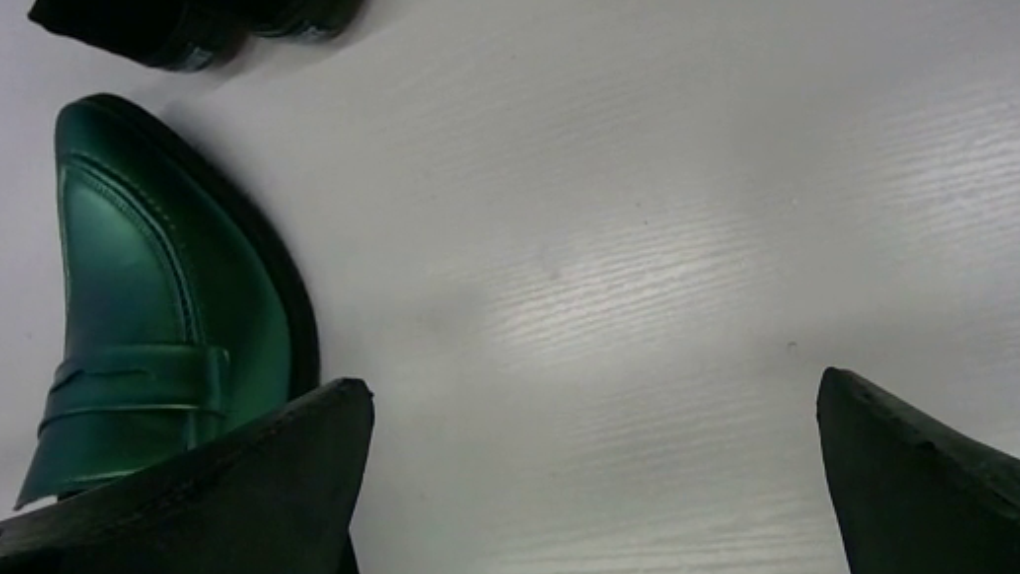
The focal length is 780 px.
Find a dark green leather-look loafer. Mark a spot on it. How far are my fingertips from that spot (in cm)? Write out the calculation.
Where the fingertips would meet: pixel (592, 390), depth ≈ 14.9 cm
Dark green leather-look loafer: pixel (192, 328), depth ≈ 33.5 cm
Ahead = object depth - fingertip depth = 33.5 - 14.9 = 18.6 cm
Right of the fingertips ≈ -17.9 cm
Down from the fingertips ≈ -0.2 cm
Straight-line distance = √(ahead² + right² + down²) = √(18.6² + (-17.9)² + (-0.2)²) = 25.8 cm
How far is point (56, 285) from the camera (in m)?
0.441
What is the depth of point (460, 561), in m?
0.348
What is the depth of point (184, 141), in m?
0.400
